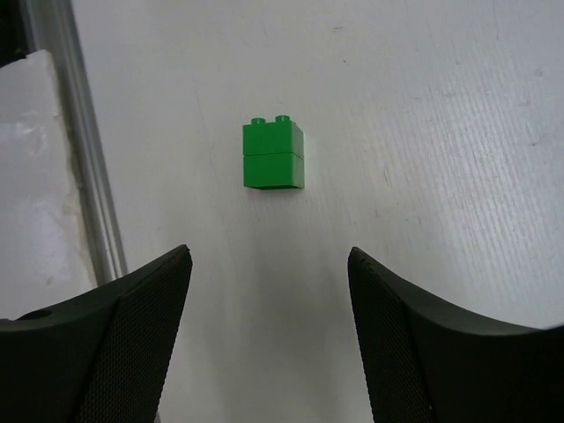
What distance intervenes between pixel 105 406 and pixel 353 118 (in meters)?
0.201

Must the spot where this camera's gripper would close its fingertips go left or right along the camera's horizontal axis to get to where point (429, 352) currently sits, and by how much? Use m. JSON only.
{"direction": "right", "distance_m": 0.035}

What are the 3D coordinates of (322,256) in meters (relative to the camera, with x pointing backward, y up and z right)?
(-0.231, -0.026, 0.027)

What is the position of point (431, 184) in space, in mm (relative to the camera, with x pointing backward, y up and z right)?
(-212, 20, 92)

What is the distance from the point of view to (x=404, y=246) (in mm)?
217

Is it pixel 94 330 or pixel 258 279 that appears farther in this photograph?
pixel 258 279

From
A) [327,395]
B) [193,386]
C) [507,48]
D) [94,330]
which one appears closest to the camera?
[94,330]

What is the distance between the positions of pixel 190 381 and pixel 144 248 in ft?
0.352

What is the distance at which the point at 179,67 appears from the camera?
259mm

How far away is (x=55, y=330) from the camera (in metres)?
0.063

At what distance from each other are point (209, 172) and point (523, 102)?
204 mm

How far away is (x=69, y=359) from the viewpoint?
0.066 metres

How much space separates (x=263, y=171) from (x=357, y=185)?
0.063 m

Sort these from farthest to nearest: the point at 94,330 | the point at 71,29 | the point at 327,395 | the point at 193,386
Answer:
the point at 71,29 > the point at 193,386 > the point at 327,395 > the point at 94,330

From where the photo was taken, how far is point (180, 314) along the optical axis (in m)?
0.138

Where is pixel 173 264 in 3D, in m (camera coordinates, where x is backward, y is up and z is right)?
(-0.127, -0.018, -0.040)

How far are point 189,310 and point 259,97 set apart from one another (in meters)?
0.164

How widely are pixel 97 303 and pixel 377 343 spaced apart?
7.9 centimetres

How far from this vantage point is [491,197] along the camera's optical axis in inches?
8.00

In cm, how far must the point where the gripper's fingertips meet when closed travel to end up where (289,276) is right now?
9.2

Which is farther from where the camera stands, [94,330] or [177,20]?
[177,20]

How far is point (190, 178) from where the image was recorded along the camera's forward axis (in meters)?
0.257

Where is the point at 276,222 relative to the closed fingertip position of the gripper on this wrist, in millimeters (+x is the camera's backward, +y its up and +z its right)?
(-90, 13, 2)

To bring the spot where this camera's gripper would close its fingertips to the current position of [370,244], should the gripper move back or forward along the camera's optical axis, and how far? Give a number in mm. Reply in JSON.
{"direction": "forward", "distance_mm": 73}

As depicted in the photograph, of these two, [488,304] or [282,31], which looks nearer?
[488,304]

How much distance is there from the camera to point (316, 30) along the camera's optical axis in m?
0.230

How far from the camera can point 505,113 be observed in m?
0.201
